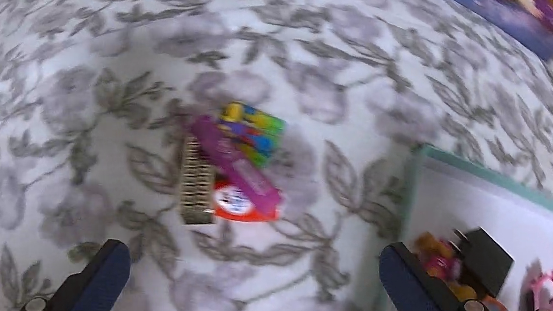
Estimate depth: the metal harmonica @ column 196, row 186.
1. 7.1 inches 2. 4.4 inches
1

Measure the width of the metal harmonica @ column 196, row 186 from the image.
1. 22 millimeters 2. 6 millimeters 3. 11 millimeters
1

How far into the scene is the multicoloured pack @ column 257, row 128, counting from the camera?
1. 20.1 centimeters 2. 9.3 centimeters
1

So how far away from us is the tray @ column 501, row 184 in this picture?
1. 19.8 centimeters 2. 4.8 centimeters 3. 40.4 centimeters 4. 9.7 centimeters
1

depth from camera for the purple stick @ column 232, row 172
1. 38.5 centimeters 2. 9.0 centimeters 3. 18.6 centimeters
3

